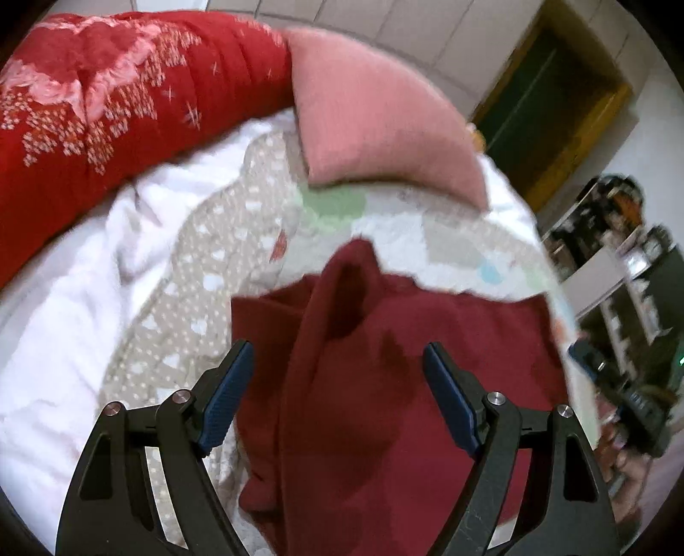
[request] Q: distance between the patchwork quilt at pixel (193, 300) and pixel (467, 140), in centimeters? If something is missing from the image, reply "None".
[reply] Around 46.8 cm.
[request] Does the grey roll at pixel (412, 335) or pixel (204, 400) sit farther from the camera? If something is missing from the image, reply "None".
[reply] None
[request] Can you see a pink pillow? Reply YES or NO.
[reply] YES
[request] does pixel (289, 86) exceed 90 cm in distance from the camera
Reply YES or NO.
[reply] NO
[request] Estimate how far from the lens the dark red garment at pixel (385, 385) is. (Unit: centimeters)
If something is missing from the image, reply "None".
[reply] It's about 17.6 cm away.
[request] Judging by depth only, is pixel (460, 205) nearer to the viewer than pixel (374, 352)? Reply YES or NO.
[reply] NO
